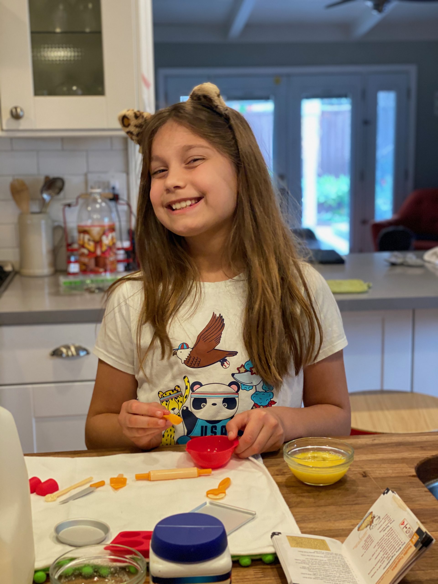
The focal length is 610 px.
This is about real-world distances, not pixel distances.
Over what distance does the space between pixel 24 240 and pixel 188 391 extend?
1.56m

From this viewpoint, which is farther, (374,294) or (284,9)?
(284,9)

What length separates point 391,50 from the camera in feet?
24.1

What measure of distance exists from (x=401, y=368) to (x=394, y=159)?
5.82 metres

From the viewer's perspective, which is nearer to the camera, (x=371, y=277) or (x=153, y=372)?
(x=153, y=372)

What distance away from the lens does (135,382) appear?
1.19 m

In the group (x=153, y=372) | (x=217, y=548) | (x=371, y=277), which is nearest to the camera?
(x=217, y=548)

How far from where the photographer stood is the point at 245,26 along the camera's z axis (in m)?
7.16

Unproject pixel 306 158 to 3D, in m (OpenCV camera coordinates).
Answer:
(1.10, -1.68, 7.61)

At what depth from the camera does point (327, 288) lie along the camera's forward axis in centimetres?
122

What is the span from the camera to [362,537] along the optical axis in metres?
0.66

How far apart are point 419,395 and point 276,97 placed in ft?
20.4

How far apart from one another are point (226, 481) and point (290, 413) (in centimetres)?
25

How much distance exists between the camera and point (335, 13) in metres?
6.71

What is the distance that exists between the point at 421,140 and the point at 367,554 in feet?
24.8

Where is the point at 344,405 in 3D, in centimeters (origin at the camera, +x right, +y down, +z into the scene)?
(24, 22, 115)

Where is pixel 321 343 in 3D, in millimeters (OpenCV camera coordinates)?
(193, 98, 1146)

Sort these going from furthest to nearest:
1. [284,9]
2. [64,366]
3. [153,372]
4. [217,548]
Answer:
[284,9]
[64,366]
[153,372]
[217,548]

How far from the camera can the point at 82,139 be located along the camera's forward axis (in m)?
2.49

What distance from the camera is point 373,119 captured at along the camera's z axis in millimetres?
7387

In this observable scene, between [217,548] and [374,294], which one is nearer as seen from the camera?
[217,548]

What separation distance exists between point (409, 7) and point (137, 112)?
624 cm

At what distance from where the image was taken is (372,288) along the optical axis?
7.32 feet
